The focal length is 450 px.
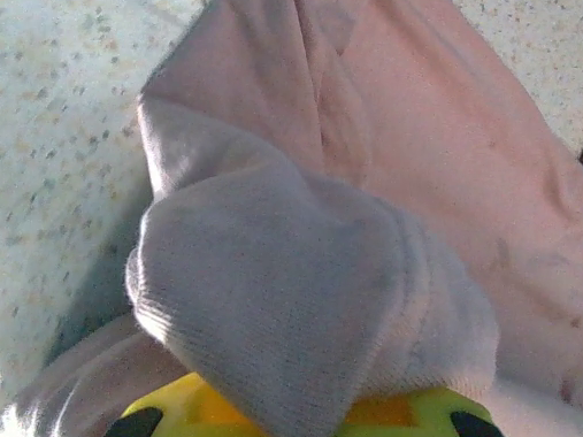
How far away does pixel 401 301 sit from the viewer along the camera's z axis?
0.255 ft

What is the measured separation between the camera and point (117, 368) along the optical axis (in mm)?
133

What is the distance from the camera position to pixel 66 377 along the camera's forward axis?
0.149 meters

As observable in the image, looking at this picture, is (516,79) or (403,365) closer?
(403,365)

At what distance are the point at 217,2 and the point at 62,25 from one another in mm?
55

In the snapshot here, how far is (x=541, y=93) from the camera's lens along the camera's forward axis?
288 mm

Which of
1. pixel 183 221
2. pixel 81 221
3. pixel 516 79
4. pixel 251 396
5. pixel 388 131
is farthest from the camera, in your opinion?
pixel 516 79

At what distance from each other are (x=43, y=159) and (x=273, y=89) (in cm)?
8.9

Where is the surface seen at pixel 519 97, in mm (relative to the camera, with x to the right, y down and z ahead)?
(139, -74, 266)

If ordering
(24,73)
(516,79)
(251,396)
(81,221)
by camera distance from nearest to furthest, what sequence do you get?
(251,396), (24,73), (81,221), (516,79)

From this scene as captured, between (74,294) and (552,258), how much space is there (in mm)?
326

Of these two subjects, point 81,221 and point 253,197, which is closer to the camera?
point 253,197

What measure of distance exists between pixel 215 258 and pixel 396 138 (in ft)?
0.550

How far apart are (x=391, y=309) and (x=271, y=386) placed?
0.023m

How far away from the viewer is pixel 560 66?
0.291 meters

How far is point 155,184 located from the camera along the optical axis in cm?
14.9

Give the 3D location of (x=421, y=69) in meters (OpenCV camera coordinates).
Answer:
(0.067, -0.076, 0.224)

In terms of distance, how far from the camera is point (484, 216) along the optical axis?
0.939 ft

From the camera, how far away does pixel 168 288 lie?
80 millimetres

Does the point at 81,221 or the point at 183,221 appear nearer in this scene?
the point at 183,221

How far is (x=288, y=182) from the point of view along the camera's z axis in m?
0.109

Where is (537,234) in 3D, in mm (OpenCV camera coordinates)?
(178, 11, 319)

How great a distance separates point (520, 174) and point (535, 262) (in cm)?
7.9
